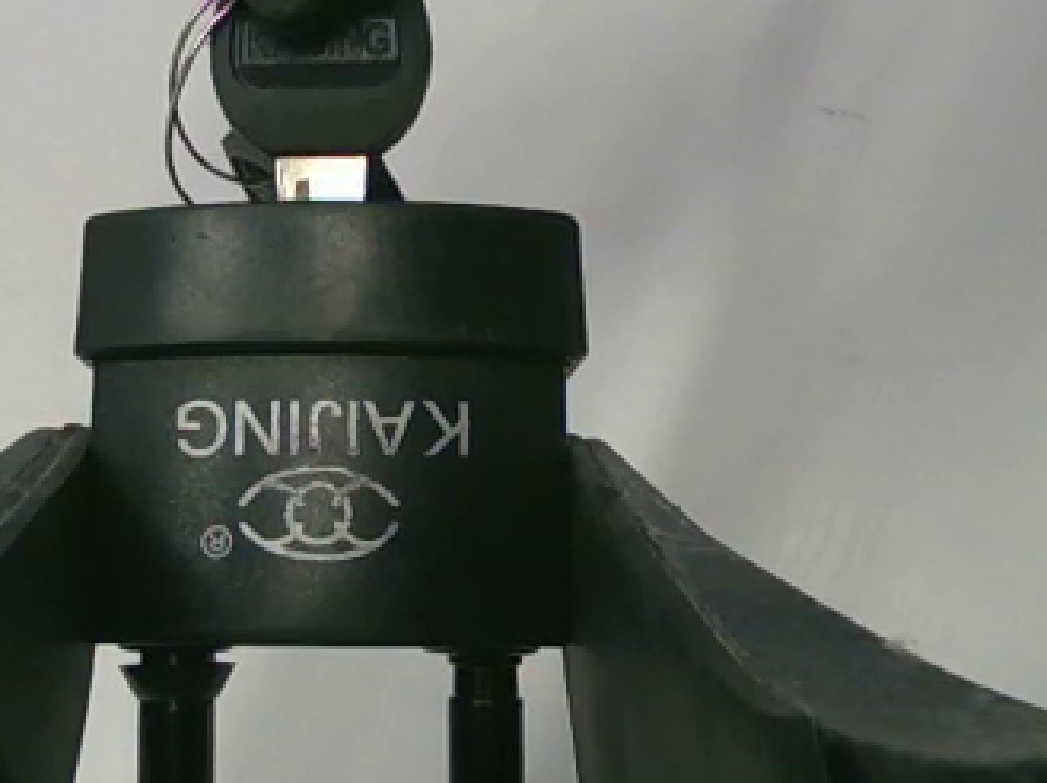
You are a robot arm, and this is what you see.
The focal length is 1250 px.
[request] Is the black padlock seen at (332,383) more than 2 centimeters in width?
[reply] yes
